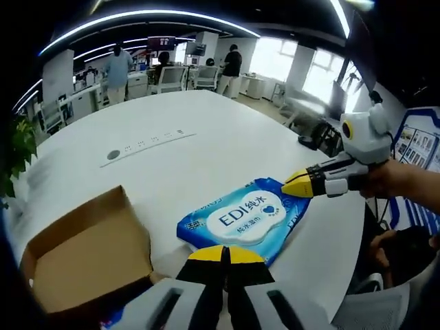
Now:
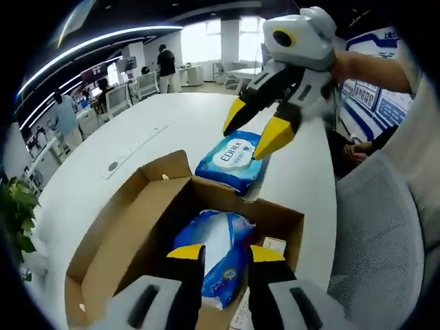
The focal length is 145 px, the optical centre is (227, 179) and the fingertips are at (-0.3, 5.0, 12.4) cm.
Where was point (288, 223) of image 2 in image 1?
out of view
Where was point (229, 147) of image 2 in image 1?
[243, 202]
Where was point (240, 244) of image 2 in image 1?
out of view
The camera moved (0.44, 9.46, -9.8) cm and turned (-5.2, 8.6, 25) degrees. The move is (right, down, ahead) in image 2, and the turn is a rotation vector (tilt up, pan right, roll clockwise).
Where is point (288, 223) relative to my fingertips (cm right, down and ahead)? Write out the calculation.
In image 1: out of view, so can't triangulate
Estimated depth ≈ 16.4 cm
Right of the camera ≈ 7.7 cm
Down from the camera ≈ 5.5 cm
From the fingertips = (right, down, depth) − fingertips = (7.7, 5.5, 16.4) − (-0.3, 5.0, 12.4) = (8.0, 0.5, 4.0) cm
Would closing now pinch that exact spot? no
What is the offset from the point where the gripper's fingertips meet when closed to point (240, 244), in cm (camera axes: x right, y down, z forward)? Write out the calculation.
In image 1: out of view, so can't triangulate
Estimated depth ≈ 16.3 cm
Right of the camera ≈ 1.7 cm
Down from the camera ≈ 7.9 cm
From the fingertips = (right, down, depth) − fingertips = (1.7, 7.9, 16.3) − (-0.3, 5.0, 12.4) = (2.0, 2.9, 3.9) cm
Would closing now pinch that exact spot? no
